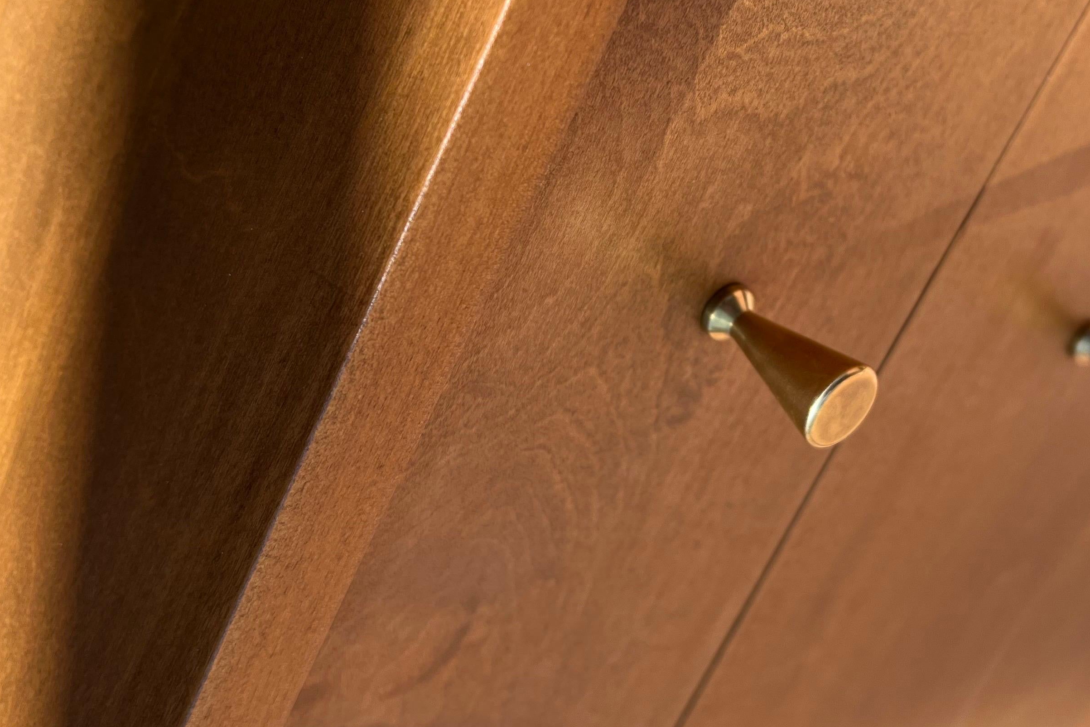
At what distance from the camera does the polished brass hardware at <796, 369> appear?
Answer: 32.5 cm
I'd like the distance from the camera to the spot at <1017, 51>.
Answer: 35.8 cm
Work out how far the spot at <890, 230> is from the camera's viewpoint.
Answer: 35.9 cm
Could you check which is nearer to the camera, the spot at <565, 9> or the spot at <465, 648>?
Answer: the spot at <565, 9>
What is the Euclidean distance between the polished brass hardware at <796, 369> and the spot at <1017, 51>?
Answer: 7.1 cm
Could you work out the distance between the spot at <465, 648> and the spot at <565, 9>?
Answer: 12.4 cm
